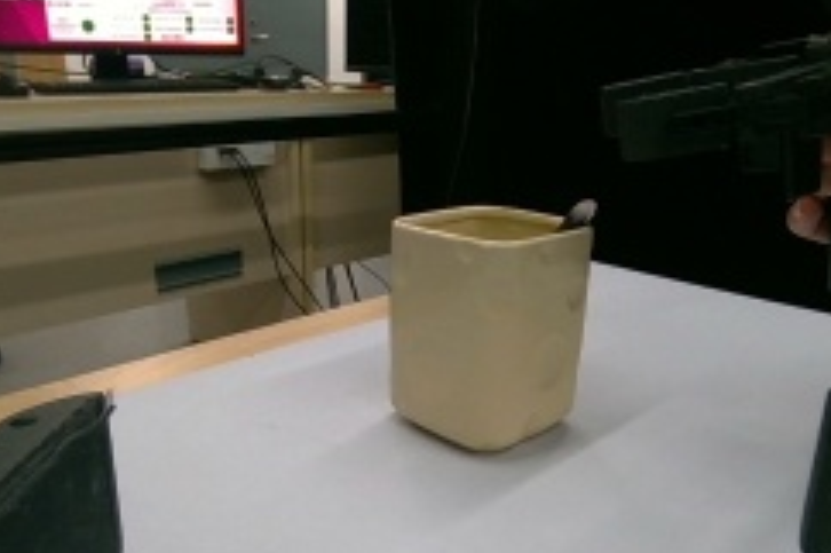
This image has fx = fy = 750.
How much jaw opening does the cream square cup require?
3.9 inches

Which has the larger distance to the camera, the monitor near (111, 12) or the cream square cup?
the monitor

